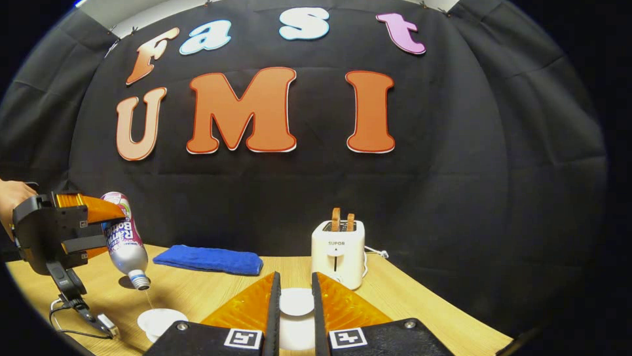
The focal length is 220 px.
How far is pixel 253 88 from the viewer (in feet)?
1.956

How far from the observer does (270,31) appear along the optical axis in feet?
1.935

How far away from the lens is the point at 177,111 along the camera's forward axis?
583 millimetres

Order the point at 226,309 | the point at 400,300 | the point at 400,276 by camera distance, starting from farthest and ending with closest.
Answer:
the point at 400,276 → the point at 400,300 → the point at 226,309

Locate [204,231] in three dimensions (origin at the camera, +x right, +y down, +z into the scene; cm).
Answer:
(-38.4, 21.0, 62.8)

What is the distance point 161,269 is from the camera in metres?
0.447

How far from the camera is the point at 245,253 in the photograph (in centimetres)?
63.5

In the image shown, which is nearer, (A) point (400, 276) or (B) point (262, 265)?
(A) point (400, 276)

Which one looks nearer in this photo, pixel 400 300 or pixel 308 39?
pixel 400 300

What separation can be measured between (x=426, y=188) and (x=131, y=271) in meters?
0.756

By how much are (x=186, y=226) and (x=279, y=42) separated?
0.818 m

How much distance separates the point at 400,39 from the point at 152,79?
997 mm

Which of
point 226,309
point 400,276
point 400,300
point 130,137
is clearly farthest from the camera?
point 130,137

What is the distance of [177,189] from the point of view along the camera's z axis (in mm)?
608

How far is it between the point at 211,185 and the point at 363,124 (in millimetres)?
526

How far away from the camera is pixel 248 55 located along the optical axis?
1.943 feet

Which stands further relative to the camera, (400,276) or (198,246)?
(198,246)

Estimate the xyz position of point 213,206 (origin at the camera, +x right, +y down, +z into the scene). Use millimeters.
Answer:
(-333, 105, 622)

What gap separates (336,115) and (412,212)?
426 mm

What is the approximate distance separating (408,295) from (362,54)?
800 mm

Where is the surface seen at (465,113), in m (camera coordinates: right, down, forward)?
(0.486, -0.232, 0.516)

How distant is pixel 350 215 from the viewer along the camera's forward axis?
20.49 inches

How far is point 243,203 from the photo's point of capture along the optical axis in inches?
24.69
